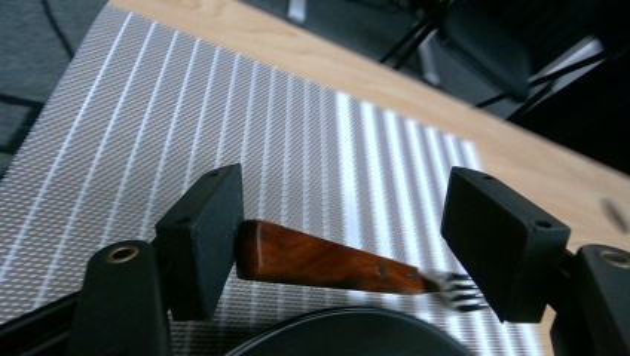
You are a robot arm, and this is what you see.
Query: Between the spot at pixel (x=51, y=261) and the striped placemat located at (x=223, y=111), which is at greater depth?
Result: striped placemat located at (x=223, y=111)
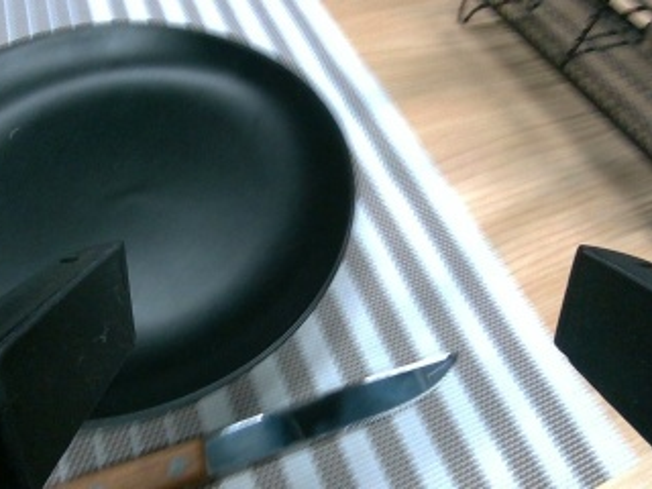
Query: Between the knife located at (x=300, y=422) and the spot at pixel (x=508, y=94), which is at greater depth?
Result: spot at pixel (x=508, y=94)
